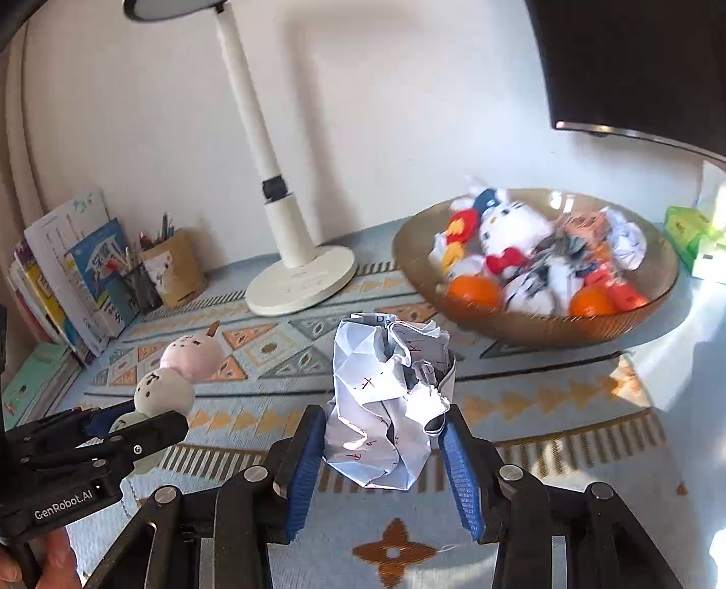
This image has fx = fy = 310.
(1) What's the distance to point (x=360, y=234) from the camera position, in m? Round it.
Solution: About 0.49 m.
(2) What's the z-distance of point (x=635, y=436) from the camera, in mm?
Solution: I'd estimate 130 mm.
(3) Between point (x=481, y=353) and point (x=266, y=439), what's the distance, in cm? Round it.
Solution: It's about 18 cm.
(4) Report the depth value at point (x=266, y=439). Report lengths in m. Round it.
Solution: Approximately 0.22 m.
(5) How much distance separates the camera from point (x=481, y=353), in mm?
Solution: Close to 237 mm.
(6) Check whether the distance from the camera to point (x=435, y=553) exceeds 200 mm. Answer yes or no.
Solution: No
